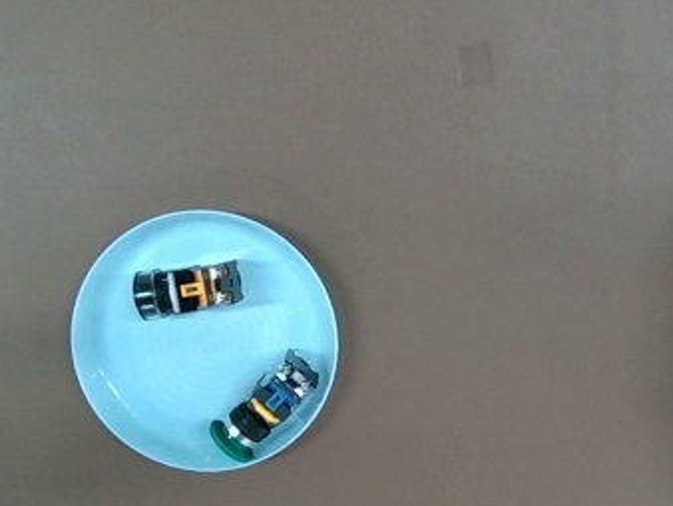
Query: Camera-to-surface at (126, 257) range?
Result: 558 millimetres.
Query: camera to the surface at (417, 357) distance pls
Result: 552 millimetres.
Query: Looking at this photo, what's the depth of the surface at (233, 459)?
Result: 550 millimetres.
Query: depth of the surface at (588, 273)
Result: 537 millimetres.
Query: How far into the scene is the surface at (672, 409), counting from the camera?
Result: 539 millimetres.
